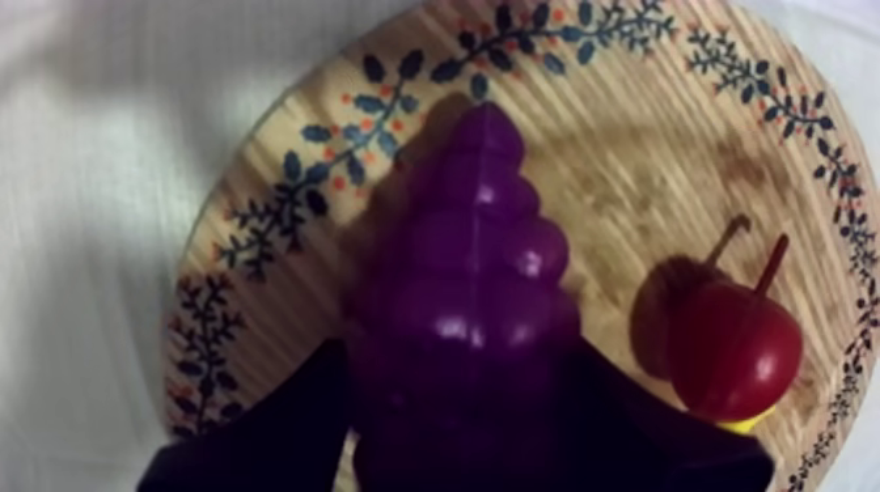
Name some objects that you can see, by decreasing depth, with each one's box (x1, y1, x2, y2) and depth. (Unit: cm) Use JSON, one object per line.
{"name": "round wooden plate", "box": [165, 0, 880, 491], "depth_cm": 15.2}
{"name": "red toy cherry", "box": [668, 236, 803, 421], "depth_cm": 13.5}

